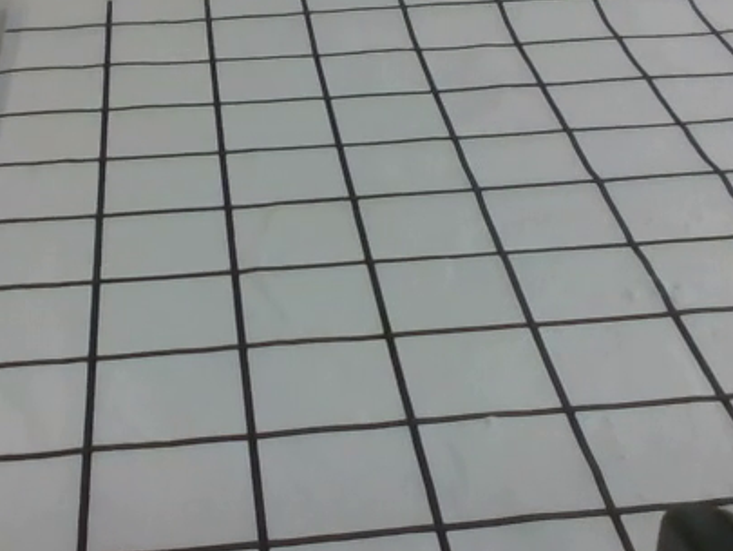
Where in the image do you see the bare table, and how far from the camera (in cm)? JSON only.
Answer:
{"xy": [333, 314], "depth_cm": 37.3}

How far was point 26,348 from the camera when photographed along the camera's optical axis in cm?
35.3

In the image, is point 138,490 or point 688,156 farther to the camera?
point 688,156

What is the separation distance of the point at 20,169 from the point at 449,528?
0.758 feet

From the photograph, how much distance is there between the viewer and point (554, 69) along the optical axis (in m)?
0.506

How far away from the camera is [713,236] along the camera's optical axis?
1.354ft

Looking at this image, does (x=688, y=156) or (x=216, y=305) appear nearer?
(x=216, y=305)

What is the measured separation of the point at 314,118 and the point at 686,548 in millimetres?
380

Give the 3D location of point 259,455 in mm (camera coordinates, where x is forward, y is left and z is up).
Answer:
(325, 32, -54)

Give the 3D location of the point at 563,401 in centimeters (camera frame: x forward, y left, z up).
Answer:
(34.7, -6.2, -4.0)

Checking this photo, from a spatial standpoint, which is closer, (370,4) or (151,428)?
(151,428)

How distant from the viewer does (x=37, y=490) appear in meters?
0.310

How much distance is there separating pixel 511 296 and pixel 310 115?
0.138m

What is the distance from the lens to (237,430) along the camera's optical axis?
0.332m

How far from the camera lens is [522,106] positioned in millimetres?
481

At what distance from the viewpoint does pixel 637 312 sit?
0.378 metres

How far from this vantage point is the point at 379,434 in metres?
0.334

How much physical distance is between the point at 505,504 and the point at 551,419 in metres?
0.038
